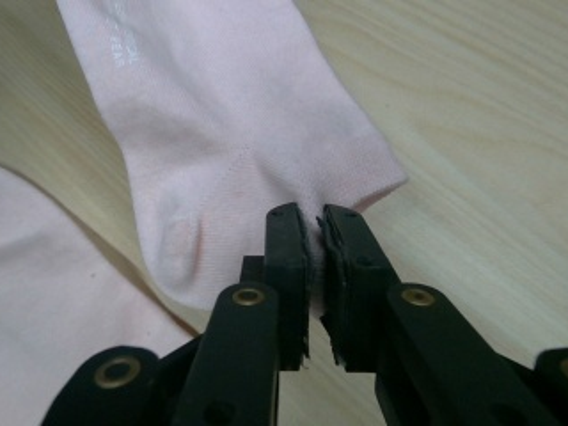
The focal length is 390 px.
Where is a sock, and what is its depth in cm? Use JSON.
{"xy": [245, 135], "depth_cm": 10.5}
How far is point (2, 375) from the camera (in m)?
0.145
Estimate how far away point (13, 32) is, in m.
0.202
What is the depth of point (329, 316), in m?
0.087
